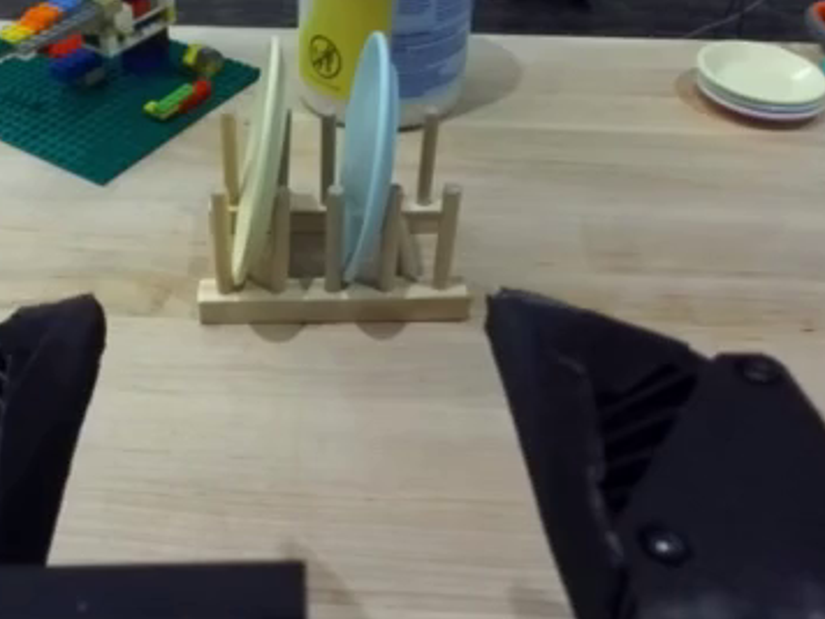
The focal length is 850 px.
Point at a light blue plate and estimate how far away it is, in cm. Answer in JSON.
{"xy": [369, 121], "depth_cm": 35.5}
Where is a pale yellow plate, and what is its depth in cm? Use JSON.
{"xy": [772, 77], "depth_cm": 55.0}
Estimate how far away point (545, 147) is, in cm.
51.9
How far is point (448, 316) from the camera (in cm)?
40.2
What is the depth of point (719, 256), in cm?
44.0
